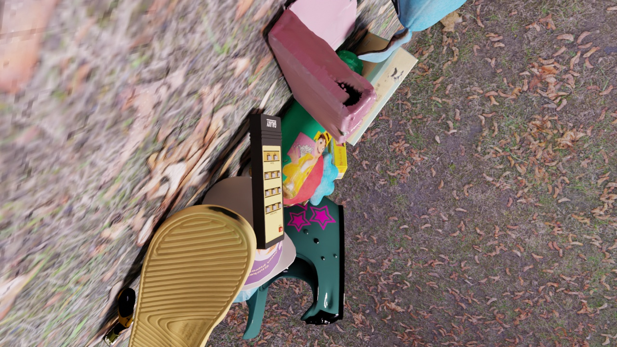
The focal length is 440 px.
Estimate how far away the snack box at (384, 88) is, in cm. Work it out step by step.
Edge pixels: (412, 54), (347, 142)
Real span across the line of sight ≈ 16.6 cm
Apparent span = √((412 − 347)² + (142 − 54)²) = 109 px
Distance = focal length × real span ÷ apparent span = 440 × 16.6 ÷ 109 = 67.0 cm
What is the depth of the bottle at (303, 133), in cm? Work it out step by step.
Edge pixels: (337, 51), (312, 205)
Real span across the line of sight ≈ 20.2 cm
Apparent span = √((337 − 312)² + (205 − 51)²) = 156 px
Distance = focal length × real span ÷ apparent span = 440 × 20.2 ÷ 156 = 57.0 cm
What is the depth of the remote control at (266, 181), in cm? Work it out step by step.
Edge pixels: (265, 114), (268, 248)
Real span across the line of sight ≈ 13.8 cm
Apparent span = √((268 − 265)² + (248 − 114)²) = 134 px
Distance = focal length × real span ÷ apparent span = 440 × 13.8 ÷ 134 = 45.3 cm
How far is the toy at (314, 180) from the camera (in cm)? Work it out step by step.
Edge pixels: (284, 205), (335, 165)
Real span across the line of sight ≈ 9.7 cm
Apparent span = √((335 − 284)² + (205 − 165)²) = 65 px
Distance = focal length × real span ÷ apparent span = 440 × 9.7 ÷ 65 = 65.7 cm
